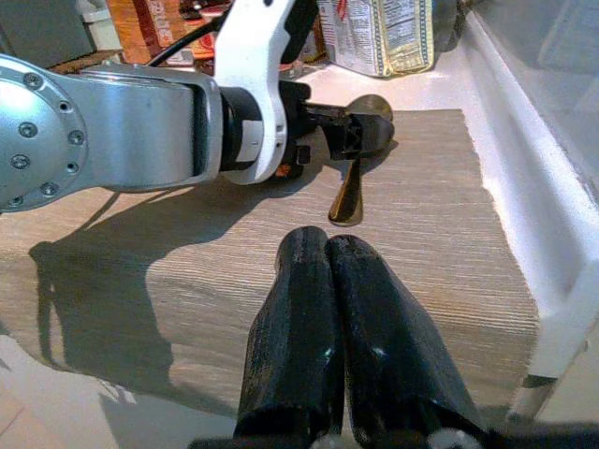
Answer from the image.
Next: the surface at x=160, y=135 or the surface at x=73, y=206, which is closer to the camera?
the surface at x=160, y=135

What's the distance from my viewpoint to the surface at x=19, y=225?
9.4 inches

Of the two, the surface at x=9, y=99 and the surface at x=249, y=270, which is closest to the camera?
the surface at x=9, y=99

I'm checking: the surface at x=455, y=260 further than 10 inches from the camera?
no

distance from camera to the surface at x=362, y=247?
3.4 inches

